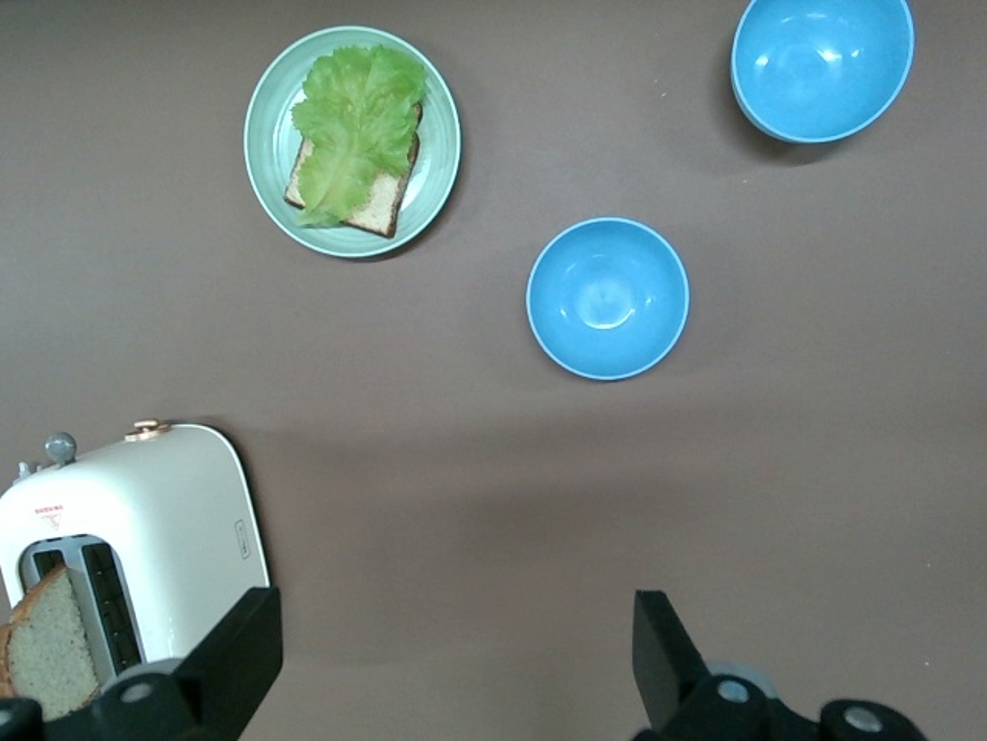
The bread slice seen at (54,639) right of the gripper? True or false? False
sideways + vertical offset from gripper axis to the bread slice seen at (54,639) Left by 323 millimetres, down by 159 millimetres
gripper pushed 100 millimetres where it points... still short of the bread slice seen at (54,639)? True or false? True
